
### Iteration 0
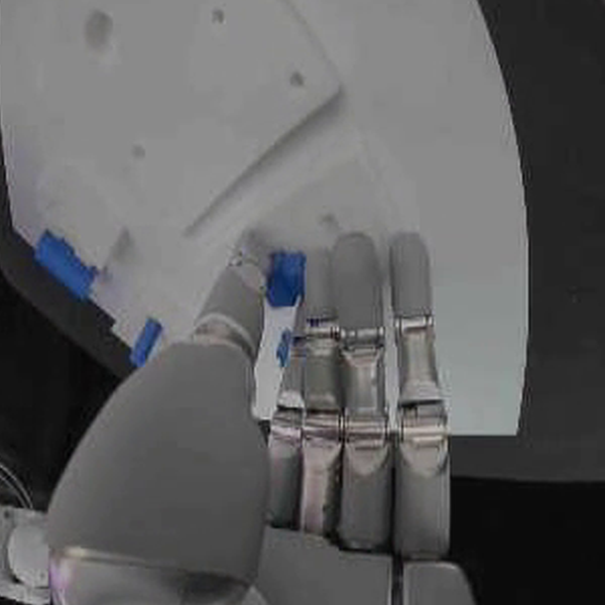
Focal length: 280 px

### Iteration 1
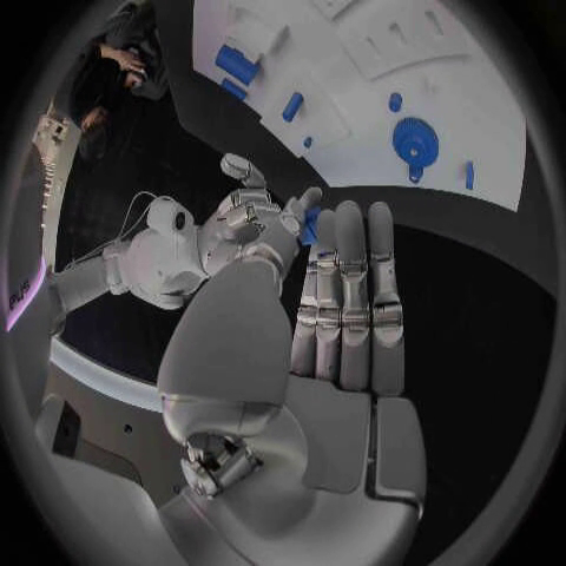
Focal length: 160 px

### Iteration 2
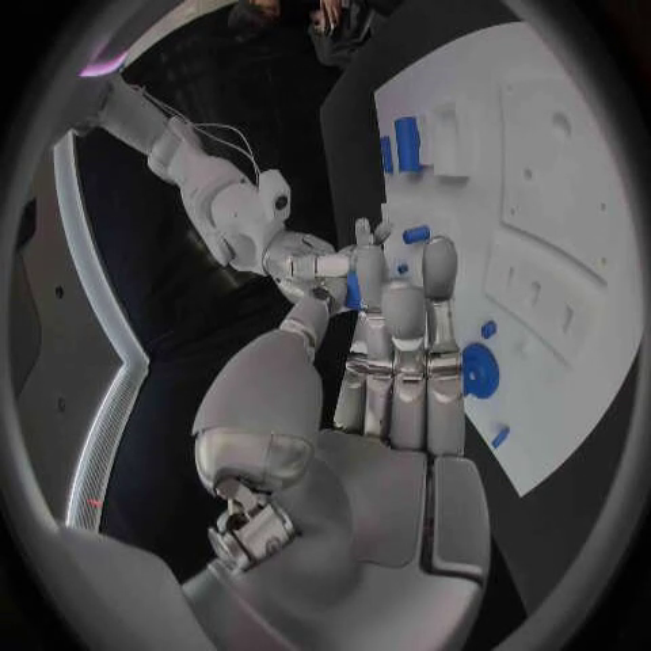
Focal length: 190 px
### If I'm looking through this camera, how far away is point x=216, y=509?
20.2 inches.

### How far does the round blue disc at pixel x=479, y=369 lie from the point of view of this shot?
6.8 inches.

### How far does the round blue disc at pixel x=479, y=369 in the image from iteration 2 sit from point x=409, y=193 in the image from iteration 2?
8.7 inches.

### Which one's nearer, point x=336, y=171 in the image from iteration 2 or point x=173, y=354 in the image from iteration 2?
Point x=336, y=171 in the image from iteration 2.

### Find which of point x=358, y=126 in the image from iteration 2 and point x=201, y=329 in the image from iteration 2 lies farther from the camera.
Point x=201, y=329 in the image from iteration 2.

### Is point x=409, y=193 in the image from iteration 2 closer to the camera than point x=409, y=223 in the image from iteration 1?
Yes.

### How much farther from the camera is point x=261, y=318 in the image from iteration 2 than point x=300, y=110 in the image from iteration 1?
49.1 inches.

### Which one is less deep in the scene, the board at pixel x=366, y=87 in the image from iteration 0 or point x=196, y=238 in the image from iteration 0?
The board at pixel x=366, y=87 in the image from iteration 0.

